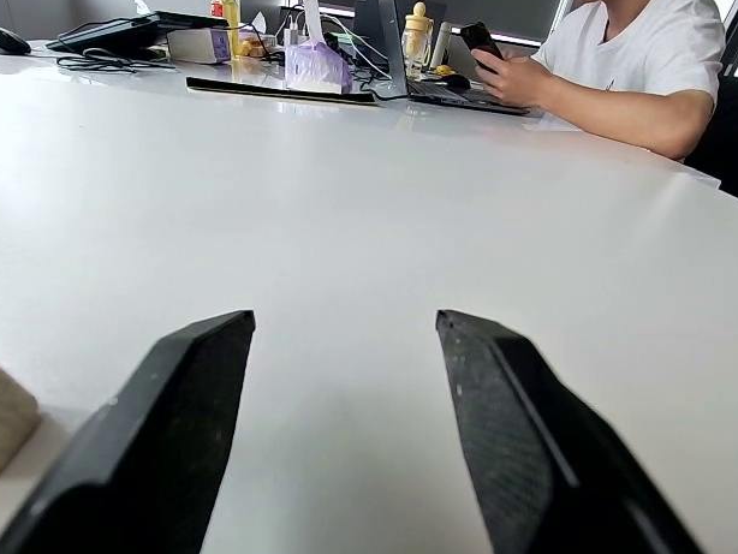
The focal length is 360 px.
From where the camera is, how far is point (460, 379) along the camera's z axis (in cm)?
8.7

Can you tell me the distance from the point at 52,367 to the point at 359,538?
99 millimetres

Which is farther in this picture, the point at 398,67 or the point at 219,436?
the point at 398,67

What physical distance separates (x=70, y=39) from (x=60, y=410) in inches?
31.03

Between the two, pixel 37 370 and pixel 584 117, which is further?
pixel 584 117

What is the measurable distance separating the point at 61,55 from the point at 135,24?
0.127m

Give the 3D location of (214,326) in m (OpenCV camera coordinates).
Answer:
(-0.034, 0.011, 0.080)

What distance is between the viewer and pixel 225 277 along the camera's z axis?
15.1 cm

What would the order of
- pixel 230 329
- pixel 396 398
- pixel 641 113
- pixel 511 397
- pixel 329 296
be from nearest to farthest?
pixel 511 397
pixel 230 329
pixel 396 398
pixel 329 296
pixel 641 113

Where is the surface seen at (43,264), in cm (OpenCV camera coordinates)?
(-12.7, -0.5, 13.9)

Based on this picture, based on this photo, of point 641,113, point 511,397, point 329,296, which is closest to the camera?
point 511,397

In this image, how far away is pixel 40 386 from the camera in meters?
0.096

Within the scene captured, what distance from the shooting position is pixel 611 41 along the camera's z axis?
2.534 ft

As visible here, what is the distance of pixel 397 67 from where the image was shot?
67.9 centimetres

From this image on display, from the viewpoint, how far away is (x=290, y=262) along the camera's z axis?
0.169 m

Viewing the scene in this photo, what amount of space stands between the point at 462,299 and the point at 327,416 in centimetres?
8.7

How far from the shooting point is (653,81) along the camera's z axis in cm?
65.3

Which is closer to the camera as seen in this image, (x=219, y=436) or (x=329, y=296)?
(x=219, y=436)

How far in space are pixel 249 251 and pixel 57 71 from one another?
0.520m

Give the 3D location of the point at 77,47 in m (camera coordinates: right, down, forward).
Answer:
(-0.483, -0.381, 0.606)

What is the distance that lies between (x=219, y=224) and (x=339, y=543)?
15.7 cm

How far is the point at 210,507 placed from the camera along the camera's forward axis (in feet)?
0.233

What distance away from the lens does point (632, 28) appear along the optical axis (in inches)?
28.69
